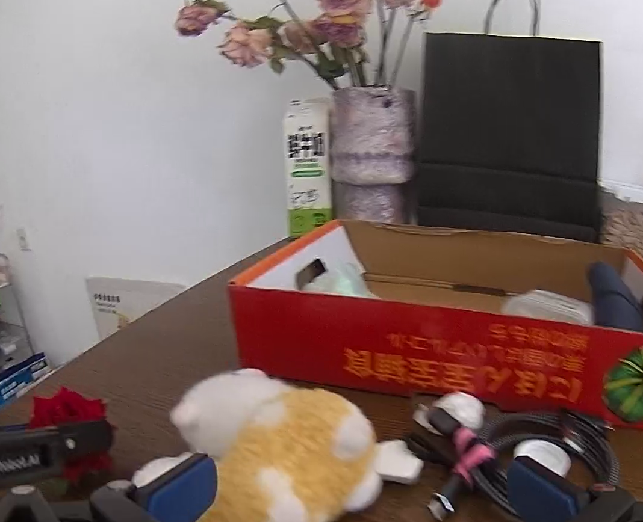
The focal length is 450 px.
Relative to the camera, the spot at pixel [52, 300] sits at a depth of 1372 millimetres.
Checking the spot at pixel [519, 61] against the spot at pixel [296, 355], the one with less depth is the spot at pixel [296, 355].
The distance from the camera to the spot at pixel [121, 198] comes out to 1081 millimetres.
